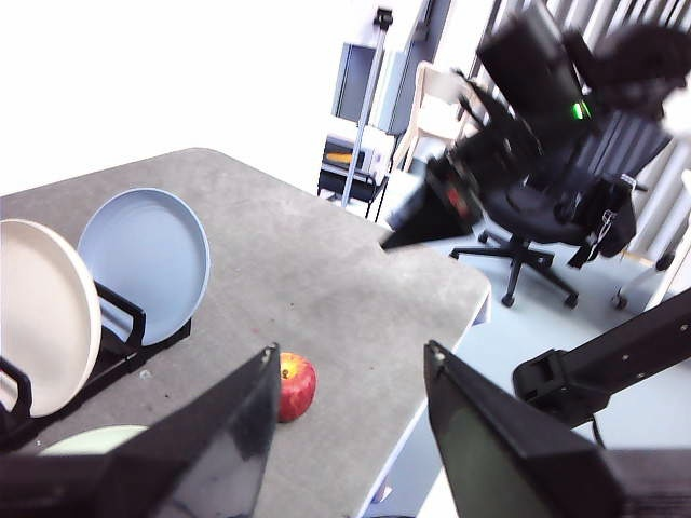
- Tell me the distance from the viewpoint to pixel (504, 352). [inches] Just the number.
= 85.8
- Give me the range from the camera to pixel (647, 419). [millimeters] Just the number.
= 1992
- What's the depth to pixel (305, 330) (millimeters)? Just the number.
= 729
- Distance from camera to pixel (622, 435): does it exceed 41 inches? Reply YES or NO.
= YES
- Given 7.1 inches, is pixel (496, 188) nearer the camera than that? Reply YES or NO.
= NO
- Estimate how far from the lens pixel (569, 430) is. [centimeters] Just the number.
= 8.7
